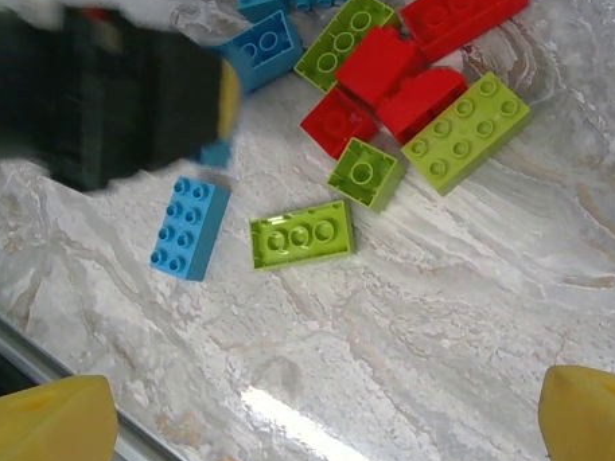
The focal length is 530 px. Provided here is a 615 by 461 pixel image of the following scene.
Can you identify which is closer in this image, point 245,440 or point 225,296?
point 245,440

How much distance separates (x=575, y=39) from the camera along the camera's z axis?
0.276m

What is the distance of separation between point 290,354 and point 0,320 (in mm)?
261

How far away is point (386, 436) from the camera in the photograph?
0.288 m

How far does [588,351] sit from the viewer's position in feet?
0.830

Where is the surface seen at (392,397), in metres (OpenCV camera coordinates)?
(0.046, 0.090, 0.290)

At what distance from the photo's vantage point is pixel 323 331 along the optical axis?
0.313 metres

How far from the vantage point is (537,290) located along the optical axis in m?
0.267

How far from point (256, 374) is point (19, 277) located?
23.1 centimetres

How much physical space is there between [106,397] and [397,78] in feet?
0.781

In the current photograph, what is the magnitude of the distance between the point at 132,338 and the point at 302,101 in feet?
0.657

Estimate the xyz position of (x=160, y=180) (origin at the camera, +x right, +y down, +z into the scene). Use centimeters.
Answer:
(-10.6, -3.6, 38.3)

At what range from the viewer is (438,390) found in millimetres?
281

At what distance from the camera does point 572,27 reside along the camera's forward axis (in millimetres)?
277

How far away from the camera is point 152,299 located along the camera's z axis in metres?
0.370

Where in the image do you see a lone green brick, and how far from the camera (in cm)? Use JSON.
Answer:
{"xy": [300, 235], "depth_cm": 31.9}

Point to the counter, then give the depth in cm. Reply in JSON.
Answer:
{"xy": [534, 278], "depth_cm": 26.8}

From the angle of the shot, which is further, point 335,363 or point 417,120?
point 335,363

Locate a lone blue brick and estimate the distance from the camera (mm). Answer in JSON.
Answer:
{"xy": [190, 226], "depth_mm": 342}

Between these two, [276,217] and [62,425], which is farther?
[276,217]
